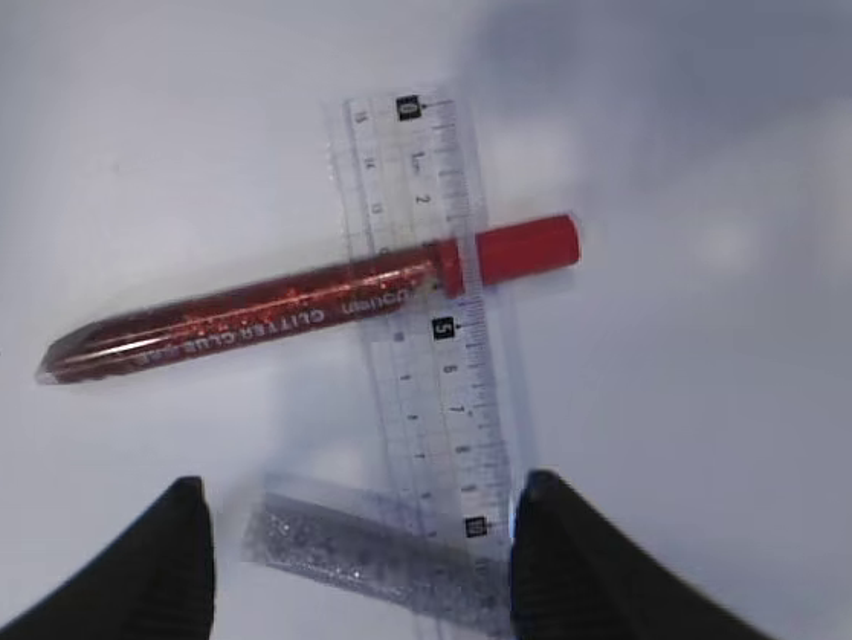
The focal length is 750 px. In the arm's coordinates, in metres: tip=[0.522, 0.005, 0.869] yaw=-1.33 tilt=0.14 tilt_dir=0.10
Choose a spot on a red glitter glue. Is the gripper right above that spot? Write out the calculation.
Red glitter glue: pixel (309, 301)
Spot straight below the gripper: (348, 351)
Gap right in the picture ≈ -0.010 m
Gap up in the picture ≈ 0.016 m
Picture right, in the arm's axes = (cos(yaw), sin(yaw)) = (cos(-1.33), sin(-1.33)) = (0.238, -0.971)
Picture up, in the arm's axes = (-sin(yaw), cos(yaw)) = (0.971, 0.238)
Move = gap right × picture right + gap up × picture up = -0.010 × (0.238, -0.971) + 0.016 × (0.971, 0.238) = (0.013, 0.014) m
Goal = tip + move = (0.522, 0.005) + (0.013, 0.014) = (0.535, 0.019) m
Distance to move = √(0.013² + 0.014²) = 0.019 m
Lined up (within 0.02 m)? 0.019 < 0.02, so yes
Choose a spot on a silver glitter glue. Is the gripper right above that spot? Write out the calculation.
Silver glitter glue: pixel (371, 558)
Spot straight below the gripper: (348, 351)
Gap right in the picture ≈ 0.006 m
Gap up in the picture ≈ -0.050 m
Picture right, in the arm's axes = (cos(yaw), sin(yaw)) = (cos(-1.33), sin(-1.33)) = (0.238, -0.971)
Picture up, in the arm's axes = (-sin(yaw), cos(yaw)) = (0.971, 0.238)
Move = gap right × picture right + gap up × picture up = 0.006 × (0.238, -0.971) + (-0.050) × (0.971, 0.238) = (-0.047, -0.018) m
Goal = tip + move = (0.522, 0.005) + (-0.047, -0.018) = (0.475, -0.013) m
Distance to move = √((-0.047)² + (-0.018)²) = 0.050 m
Lined up (within 0.02 m)? 0.050 ≥ 0.02, so no
